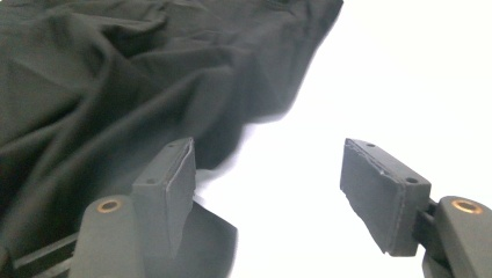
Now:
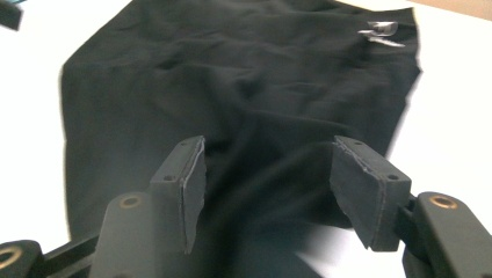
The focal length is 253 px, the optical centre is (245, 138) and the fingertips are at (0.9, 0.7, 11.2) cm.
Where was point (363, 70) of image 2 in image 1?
[281, 11]
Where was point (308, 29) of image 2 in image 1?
out of view
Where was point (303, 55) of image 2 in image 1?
[215, 4]
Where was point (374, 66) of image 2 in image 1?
[292, 7]
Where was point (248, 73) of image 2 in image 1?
[138, 24]
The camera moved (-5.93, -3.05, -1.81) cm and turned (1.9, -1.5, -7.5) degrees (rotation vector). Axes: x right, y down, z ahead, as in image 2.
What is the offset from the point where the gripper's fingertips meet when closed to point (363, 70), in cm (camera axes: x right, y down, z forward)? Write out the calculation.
In image 1: (281, 11)
Lens distortion: small
Corrected for the turn = (281, 11) rotated by (-1.9, 1.5, 7.5) degrees = (303, 27)
Shift in x = 303 − 363 = -60 px
Pixels from centre = 303 − 245 = 58 px
Depth = (focal length × move right − pixels from centre × move ahead) / shift = (253 × (-5.93) − 58 × (-1.81)) / (-60) = (-1500.29 − (-104.98)) / (-60) = -1395.31 / (-60) = 23.3 cm
Right of the camera ≈ 11.0 cm
Down from the camera ≈ -6.4 cm
Offset = (right, down, depth) − fingertips = (11.0, -6.4, 23.3) − (0.9, 0.7, 11.2) = (10.1, -7.1, 12.1) cm
Between the fingers? no
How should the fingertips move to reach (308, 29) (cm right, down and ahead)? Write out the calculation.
In image 1: out of view, so can't triangulate
Depth by eye ≈ 25.1 cm
Right of the camera = (x − centre x) × depth / focal length = (308 − 245) × 25.1 / 253 = 6.3 cm
Down from the camera = (y − centre y) × depth / focal length = (29 − 138) × 25.1 / 253 = -10.8 cm
Offset = (right, down, depth) − fingertips = (6.3, -10.8, 25.1) − (0.9, 0.7, 11.2) = (5.4, -11.5, 13.9) cm
Between the fingers? no
